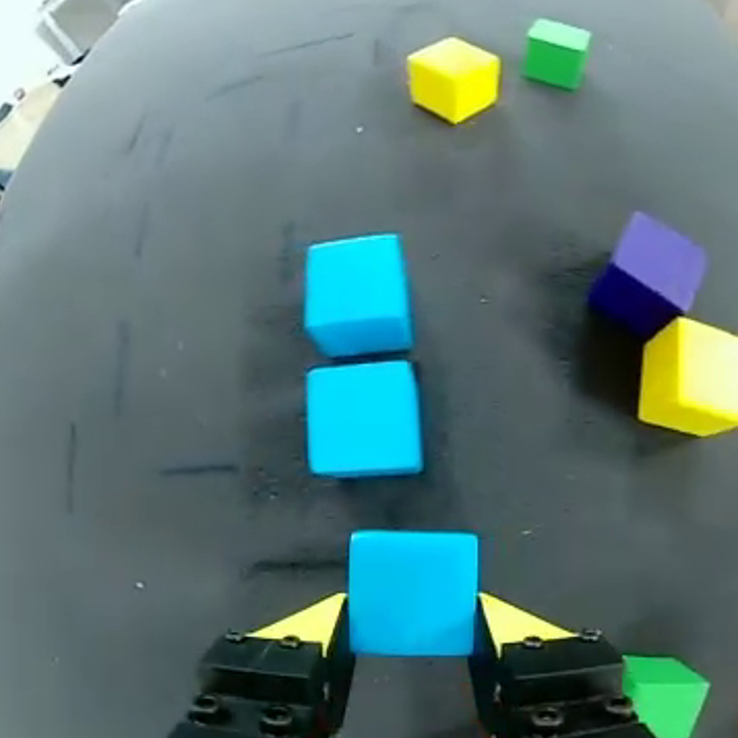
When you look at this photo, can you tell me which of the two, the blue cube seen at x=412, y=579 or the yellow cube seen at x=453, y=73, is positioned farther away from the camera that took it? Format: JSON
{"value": "yellow cube"}

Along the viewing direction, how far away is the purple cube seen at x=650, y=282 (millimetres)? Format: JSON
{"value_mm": 120}

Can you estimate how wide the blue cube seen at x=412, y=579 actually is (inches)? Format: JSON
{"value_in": 1.2}

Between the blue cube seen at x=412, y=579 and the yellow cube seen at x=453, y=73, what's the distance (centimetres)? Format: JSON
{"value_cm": 19.6}

